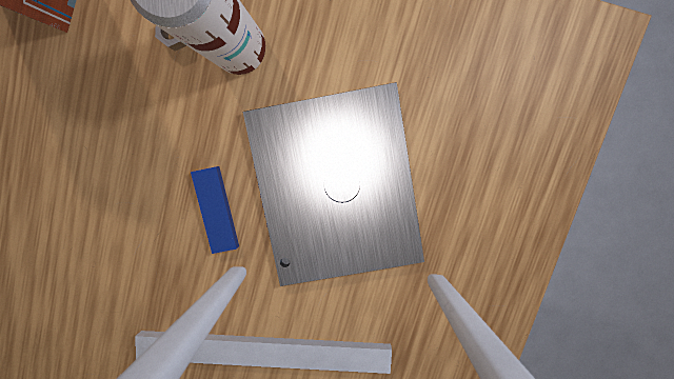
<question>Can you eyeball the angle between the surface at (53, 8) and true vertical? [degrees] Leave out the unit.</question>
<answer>0</answer>
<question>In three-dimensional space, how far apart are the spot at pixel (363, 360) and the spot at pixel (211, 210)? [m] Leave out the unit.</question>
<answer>0.226</answer>
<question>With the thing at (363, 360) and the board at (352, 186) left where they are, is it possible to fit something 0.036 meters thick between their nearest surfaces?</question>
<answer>yes</answer>
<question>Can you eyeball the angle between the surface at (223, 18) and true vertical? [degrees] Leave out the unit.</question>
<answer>0</answer>
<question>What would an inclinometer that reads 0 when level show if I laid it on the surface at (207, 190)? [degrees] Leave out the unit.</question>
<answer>0</answer>
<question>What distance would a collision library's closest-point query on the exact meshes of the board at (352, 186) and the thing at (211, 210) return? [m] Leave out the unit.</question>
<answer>0.036</answer>
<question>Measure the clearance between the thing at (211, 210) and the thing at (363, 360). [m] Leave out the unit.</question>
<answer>0.095</answer>
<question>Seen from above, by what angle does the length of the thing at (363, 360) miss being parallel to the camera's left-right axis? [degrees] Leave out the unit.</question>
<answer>3</answer>
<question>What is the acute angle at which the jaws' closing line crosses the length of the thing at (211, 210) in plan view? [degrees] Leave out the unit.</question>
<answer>76</answer>
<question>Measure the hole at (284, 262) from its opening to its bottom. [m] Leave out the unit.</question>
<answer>0.009</answer>
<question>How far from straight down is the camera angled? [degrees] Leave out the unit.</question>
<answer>7</answer>
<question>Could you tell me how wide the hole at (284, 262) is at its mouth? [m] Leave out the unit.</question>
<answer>0.010</answer>
